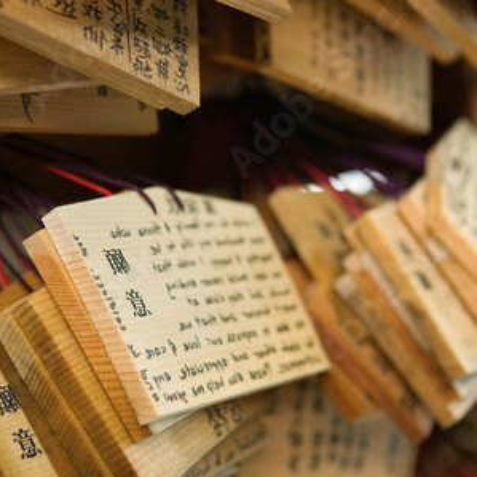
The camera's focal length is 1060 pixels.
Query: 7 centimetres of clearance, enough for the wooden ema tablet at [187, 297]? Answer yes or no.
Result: no
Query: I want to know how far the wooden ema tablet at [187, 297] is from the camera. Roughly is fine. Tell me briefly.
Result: Looking through the camera, the wooden ema tablet at [187, 297] is about 0.53 metres away.
